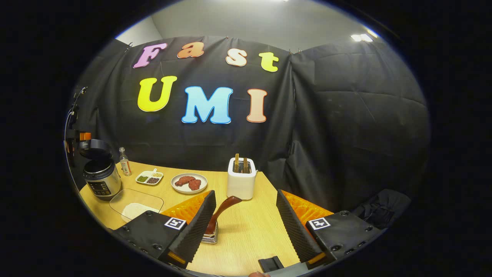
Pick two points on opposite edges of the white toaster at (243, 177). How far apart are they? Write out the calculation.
Physical size ~ 11.6 cm
Endpoints: (228, 175), (255, 179)
Size in the image = sqrt((255 - 228)**2 + (179 - 175)**2) = 27 px
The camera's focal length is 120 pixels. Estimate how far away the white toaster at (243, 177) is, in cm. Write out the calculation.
Distance from the camera = focal length * physical size / size in the image = 120 * 11.6 / 27 = 51.6 cm
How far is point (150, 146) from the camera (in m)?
0.737
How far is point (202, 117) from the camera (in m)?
0.864
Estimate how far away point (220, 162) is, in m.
0.956
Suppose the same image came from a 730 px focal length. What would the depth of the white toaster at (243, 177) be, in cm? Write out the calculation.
Distance from the camera = focal length * physical size / size in the image = 730 * 11.6 / 27 = 313.6 cm
